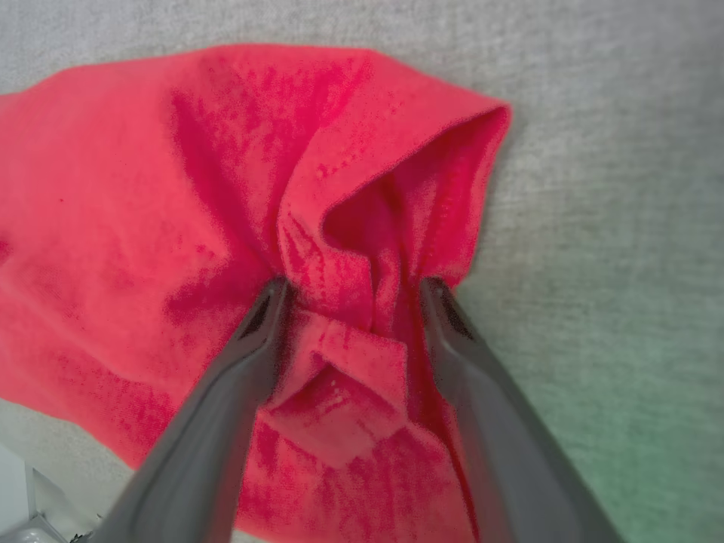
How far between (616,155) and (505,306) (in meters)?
0.034

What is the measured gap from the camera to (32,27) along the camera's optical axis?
0.140m

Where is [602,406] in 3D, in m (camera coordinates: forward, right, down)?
(0.072, 0.047, 0.026)

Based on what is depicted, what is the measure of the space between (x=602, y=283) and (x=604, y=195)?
0.62 inches

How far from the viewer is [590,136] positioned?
0.214 feet

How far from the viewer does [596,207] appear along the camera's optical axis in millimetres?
66

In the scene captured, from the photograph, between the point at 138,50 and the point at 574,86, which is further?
the point at 138,50

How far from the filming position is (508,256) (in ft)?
0.245

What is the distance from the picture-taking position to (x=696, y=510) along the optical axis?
0.068m

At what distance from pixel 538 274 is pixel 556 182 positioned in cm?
1.8

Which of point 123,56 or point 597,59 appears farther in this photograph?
point 123,56

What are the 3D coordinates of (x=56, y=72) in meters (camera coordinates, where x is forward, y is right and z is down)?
(0.136, -0.121, -0.079)

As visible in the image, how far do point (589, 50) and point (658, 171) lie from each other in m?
0.024

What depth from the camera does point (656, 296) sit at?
0.065 metres

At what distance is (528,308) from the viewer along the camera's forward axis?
0.074m

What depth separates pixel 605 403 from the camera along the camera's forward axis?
0.234 feet

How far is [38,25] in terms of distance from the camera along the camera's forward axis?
138 millimetres

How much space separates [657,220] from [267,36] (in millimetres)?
97

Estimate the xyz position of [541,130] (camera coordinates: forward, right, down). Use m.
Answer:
(0.068, 0.033, -0.026)

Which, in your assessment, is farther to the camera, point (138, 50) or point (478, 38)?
point (138, 50)

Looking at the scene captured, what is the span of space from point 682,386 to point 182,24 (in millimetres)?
149
